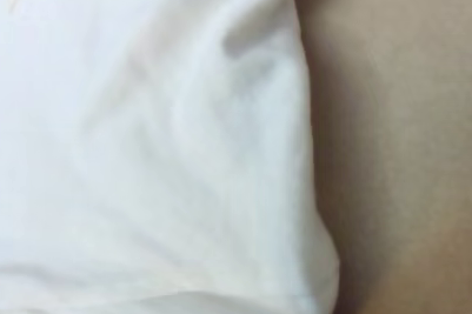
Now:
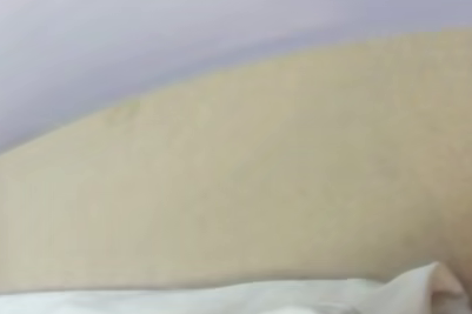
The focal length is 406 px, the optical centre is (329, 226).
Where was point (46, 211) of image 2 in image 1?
out of view
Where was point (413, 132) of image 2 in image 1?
out of view
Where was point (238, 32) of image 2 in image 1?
out of view
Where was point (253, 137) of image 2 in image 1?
out of view
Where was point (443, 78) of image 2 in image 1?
out of view
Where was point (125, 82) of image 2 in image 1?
out of view
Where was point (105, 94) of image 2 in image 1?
out of view
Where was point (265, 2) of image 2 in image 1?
out of view
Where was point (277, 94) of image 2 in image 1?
out of view
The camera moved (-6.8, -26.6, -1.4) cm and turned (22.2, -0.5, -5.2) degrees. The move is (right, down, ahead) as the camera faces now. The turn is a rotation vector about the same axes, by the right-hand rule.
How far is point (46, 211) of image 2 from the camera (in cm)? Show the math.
In image 1: out of view, so can't triangulate
Depth by eye ≈ 31.9 cm
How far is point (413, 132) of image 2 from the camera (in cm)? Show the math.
In image 1: out of view, so can't triangulate
Depth by eye ≈ 23.5 cm
